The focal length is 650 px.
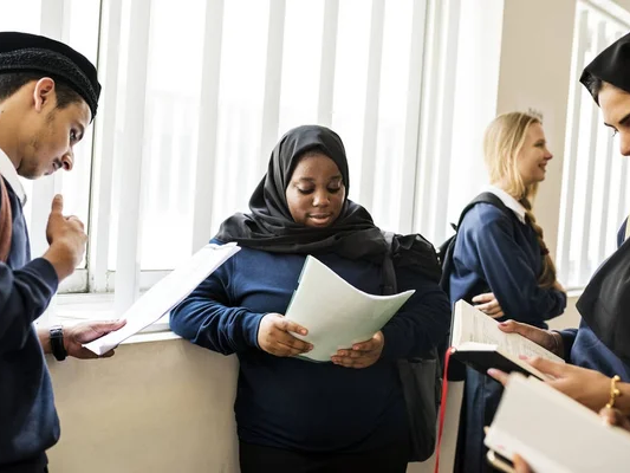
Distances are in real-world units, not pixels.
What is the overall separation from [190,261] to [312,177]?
17.6 inches

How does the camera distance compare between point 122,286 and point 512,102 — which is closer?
point 122,286

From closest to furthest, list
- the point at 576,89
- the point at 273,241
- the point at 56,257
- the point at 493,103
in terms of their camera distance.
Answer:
the point at 56,257 → the point at 273,241 → the point at 493,103 → the point at 576,89

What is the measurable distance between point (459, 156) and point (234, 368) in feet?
5.46

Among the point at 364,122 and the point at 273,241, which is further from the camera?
the point at 364,122

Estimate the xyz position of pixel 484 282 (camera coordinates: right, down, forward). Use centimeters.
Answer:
(62, 17, 240)

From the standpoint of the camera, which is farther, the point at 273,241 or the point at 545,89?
the point at 545,89

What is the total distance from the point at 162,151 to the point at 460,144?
1583 mm

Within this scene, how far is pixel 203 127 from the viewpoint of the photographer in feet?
6.30

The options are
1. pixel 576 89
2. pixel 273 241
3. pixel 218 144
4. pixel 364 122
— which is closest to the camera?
pixel 273 241

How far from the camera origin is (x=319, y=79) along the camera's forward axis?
2.33m

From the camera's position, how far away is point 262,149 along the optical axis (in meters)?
2.13

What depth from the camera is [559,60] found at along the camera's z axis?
341 cm

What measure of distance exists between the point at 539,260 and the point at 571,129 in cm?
165

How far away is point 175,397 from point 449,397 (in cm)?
139

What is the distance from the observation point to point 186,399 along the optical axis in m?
1.78

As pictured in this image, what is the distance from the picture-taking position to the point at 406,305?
6.24 feet

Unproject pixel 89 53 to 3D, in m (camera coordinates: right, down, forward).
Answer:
(-0.63, -0.51, 1.81)

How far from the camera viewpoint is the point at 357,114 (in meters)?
2.58

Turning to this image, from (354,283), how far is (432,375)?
1.50 feet

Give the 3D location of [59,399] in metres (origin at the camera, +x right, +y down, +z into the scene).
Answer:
(-0.59, 0.38, 1.50)

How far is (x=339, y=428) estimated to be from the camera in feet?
5.60

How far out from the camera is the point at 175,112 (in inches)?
79.0
